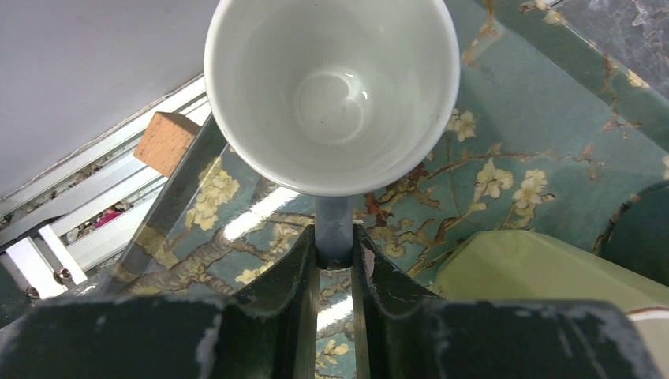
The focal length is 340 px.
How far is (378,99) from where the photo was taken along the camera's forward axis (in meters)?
0.13

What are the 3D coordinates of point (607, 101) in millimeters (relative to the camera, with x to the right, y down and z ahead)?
(145, -48, 183)

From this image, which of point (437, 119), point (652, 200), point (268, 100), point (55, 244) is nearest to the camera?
point (437, 119)

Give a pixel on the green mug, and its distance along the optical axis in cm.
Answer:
[536, 272], 11.5 cm

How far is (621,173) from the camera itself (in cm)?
18.9

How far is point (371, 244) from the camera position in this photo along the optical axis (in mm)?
121

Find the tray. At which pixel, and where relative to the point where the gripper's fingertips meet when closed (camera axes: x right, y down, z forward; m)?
(544, 126), offset (0.115, -0.054, 0.038)

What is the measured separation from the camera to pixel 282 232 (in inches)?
7.97

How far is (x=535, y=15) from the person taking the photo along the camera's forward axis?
0.17m

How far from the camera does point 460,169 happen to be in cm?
19.2

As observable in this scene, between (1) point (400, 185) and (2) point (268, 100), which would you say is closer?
(2) point (268, 100)

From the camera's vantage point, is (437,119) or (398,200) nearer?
(437,119)

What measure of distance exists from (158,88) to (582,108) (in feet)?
0.84

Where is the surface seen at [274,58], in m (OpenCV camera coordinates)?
(-0.022, -0.046, 0.117)

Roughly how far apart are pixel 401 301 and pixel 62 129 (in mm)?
233

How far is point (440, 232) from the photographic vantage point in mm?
198

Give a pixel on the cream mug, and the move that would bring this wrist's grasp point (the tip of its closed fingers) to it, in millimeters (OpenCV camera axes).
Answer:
[331,87], offset (-1, -60, -12)

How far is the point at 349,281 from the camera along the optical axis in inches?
8.07

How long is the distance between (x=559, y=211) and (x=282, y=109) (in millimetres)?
167

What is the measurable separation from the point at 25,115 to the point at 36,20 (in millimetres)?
77
